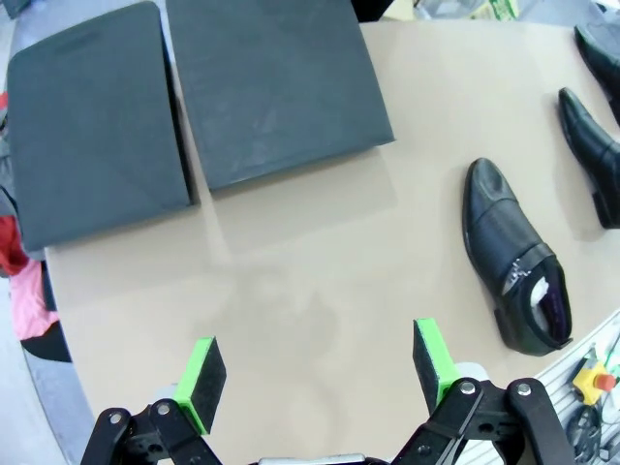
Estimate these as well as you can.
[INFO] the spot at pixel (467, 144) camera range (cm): 46.5
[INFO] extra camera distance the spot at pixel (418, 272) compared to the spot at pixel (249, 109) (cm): 7.9
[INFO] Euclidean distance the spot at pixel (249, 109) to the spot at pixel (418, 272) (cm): 27.9
